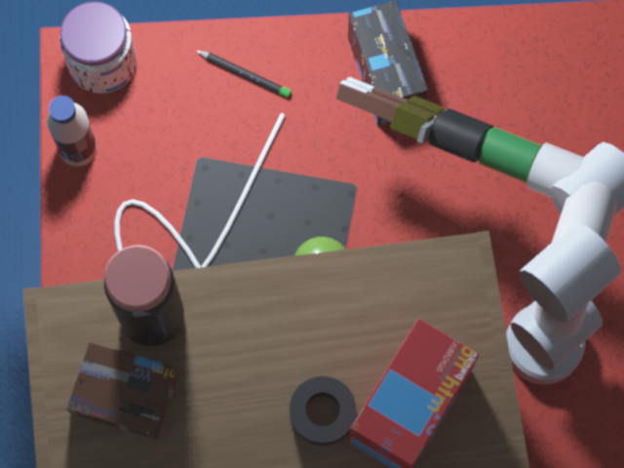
So how far away from us is the jar at (97, 47) in this picture?
(A) 187 cm
(B) 78 cm
(C) 121 cm
A
depth of the point at (228, 224)
(A) 190 cm
(B) 108 cm
A
200 cm: is the box at (412, 397) farther than that from the camera?
(A) Yes
(B) No
B
Need depth of the point at (410, 127) from the camera.
(A) 174 cm
(B) 366 cm
A
So is the point at (299, 30) further from the camera than 400 cm, would you say?
(A) Yes
(B) No
B
Checking: how far is the point at (70, 60) from my camera right now?
(A) 319 cm
(B) 539 cm
(C) 188 cm
C
